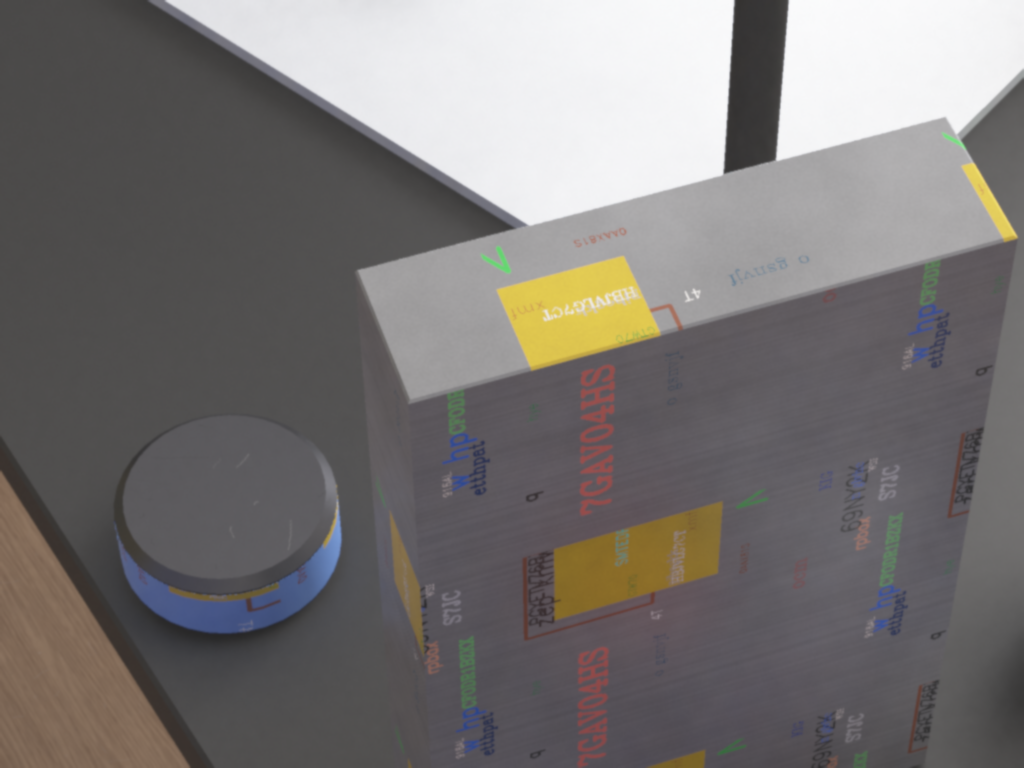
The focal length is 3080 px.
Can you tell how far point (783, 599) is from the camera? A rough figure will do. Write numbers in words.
one hundred one centimetres
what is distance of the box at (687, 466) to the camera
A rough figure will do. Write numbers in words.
ninety-three centimetres
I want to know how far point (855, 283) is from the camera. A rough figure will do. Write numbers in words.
eighty-nine centimetres
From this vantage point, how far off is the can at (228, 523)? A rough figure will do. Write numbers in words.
one hundred sixteen centimetres
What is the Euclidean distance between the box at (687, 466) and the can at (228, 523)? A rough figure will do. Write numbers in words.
twenty-eight centimetres
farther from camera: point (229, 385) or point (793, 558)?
point (229, 385)
